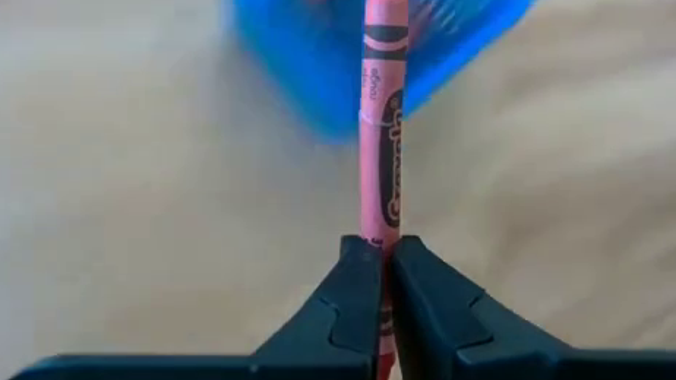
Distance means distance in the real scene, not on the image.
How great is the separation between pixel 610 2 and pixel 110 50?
394 mm

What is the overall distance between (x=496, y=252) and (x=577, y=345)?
0.082 m

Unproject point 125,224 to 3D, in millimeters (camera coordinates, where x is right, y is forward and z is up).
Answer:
(-97, 215, -16)

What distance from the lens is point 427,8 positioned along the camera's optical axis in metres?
0.311

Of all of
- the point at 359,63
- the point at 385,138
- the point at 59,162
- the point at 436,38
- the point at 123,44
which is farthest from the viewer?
the point at 436,38

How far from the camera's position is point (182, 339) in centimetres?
21.5

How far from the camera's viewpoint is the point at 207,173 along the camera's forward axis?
0.769 ft

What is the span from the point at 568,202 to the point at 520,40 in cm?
12.2

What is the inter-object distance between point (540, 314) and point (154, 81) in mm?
262

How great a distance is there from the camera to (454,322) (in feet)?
0.219

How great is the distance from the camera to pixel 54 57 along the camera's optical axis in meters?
0.218

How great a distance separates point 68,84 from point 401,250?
194 mm

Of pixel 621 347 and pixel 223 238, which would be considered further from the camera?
pixel 621 347

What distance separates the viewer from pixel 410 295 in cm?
7.9

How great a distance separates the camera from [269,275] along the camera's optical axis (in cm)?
23.6

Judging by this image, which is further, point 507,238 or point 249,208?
point 507,238

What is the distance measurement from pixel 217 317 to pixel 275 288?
0.101ft

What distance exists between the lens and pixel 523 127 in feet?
1.066

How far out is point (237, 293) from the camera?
0.749ft

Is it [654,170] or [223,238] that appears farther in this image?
[654,170]

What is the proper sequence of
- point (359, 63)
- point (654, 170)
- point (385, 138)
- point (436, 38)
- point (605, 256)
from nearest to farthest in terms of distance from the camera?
point (385, 138), point (359, 63), point (436, 38), point (605, 256), point (654, 170)

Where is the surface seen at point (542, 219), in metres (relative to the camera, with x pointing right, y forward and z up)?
(0.135, 0.313, -0.020)

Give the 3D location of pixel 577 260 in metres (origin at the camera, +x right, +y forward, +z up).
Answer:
(0.161, 0.317, -0.048)
